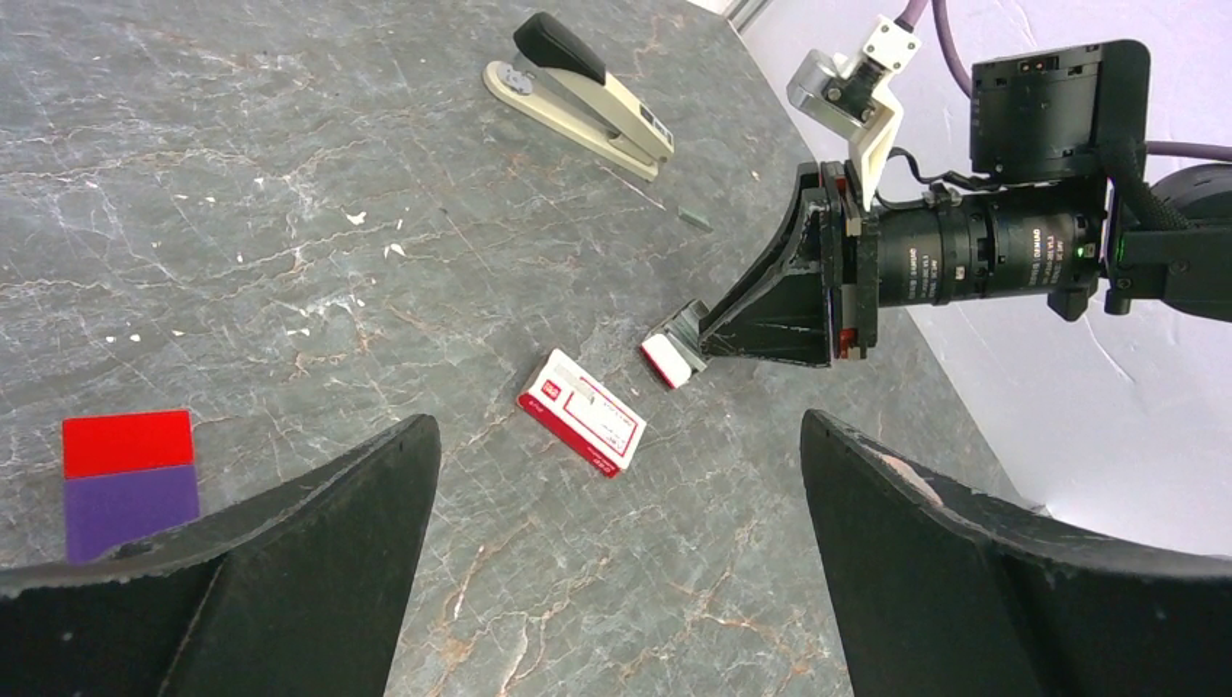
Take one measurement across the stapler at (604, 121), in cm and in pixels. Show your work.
Real size ≈ 14.3 cm
Opposite edges: (517, 50), (659, 167)
Size in the image = √((659 - 517)² + (167 - 50)²) = 184 px
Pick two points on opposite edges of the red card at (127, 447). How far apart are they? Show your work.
Real size ≈ 1.8 cm
Opposite edges: (125, 414), (129, 470)
Size in the image = √((129 - 125)² + (470 - 414)²) = 56 px
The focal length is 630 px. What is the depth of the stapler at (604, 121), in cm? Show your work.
Depth = focal length · real size / size in the image = 630 · 14.3 / 184 = 49.0 cm
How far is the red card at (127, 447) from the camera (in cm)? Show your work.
Depth = focal length · real size / size in the image = 630 · 1.8 / 56 = 20.2 cm
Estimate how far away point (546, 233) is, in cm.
40.8
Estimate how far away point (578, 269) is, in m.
0.41
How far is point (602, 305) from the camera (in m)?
0.41
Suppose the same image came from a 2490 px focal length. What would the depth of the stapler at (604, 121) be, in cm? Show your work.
Depth = focal length · real size / size in the image = 2490 · 14.3 / 184 = 193.5 cm
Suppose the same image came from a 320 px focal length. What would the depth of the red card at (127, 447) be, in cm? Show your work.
Depth = focal length · real size / size in the image = 320 · 1.8 / 56 = 10.3 cm
